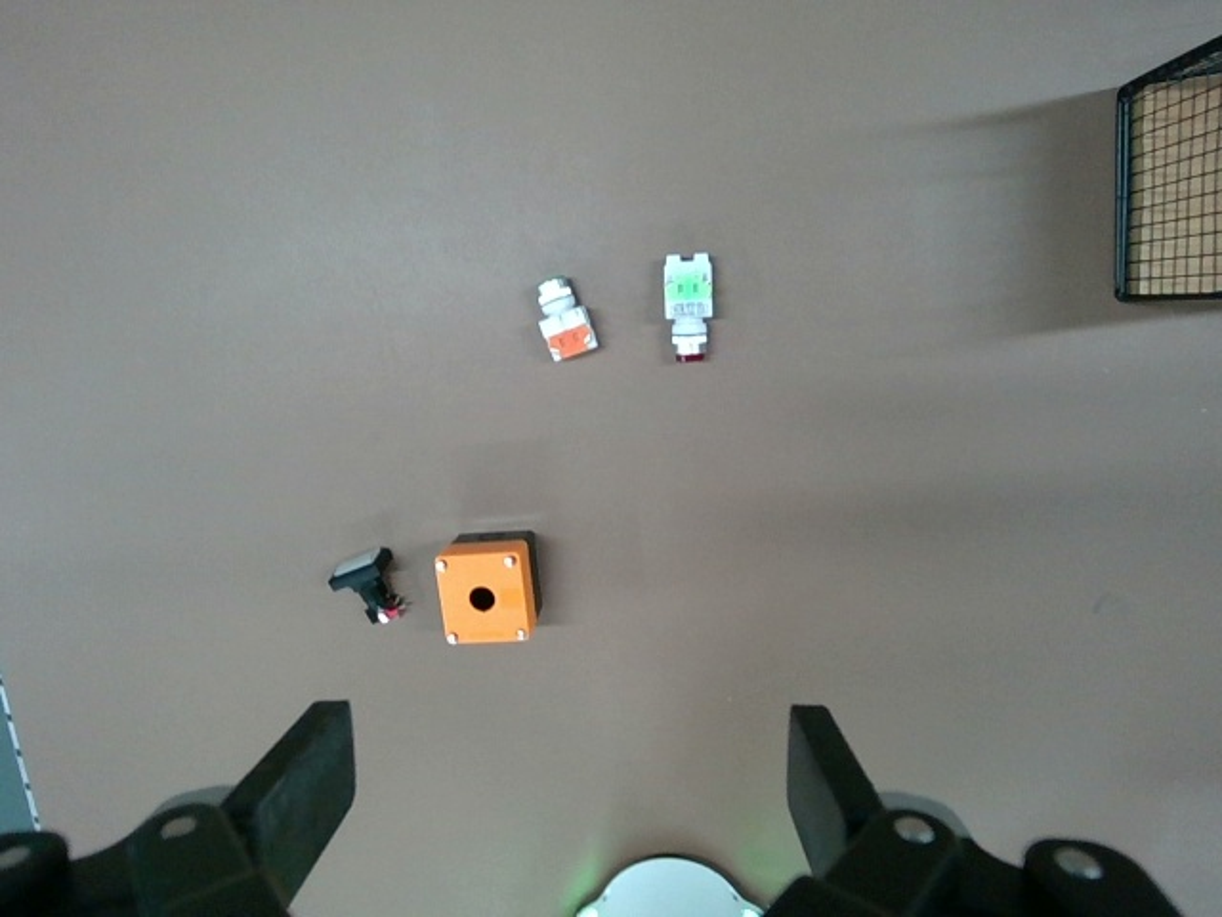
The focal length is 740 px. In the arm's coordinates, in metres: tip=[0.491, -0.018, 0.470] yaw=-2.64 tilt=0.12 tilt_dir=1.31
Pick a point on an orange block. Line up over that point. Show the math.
Orange block: at (485, 572)
Going straight down, the gripper lands at: (649, 444)
Offset right in the picture: about -0.132 m
Offset up in the picture: about -0.095 m
Picture right, in the arm's axes = (cos(yaw), sin(yaw)) = (cos(-2.64), sin(-2.64)) = (-0.877, -0.481)
Picture up, in the arm's axes = (-sin(yaw), cos(yaw)) = (0.481, -0.877)
Move = offset right * picture right + offset up * picture up = -0.132 * (-0.877, -0.481) + (-0.095) * (0.481, -0.877) = (0.070, 0.147) m
Goal = tip + move = (0.491, -0.018) + (0.070, 0.147) = (0.561, 0.129) m
Length of the move = sqrt(0.070^2 + 0.147^2) = 0.163 m
Already lined up (within 0.02 m)? 0.163 >= 0.02, so no
